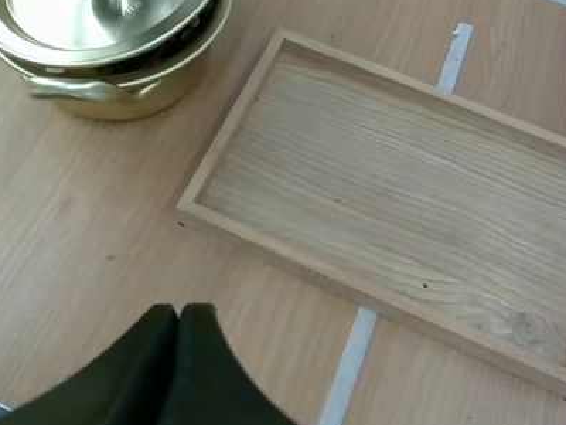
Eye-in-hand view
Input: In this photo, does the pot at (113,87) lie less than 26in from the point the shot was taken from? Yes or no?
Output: yes
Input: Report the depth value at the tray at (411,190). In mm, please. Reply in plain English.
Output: The distance between the lens and the tray at (411,190) is 370mm.
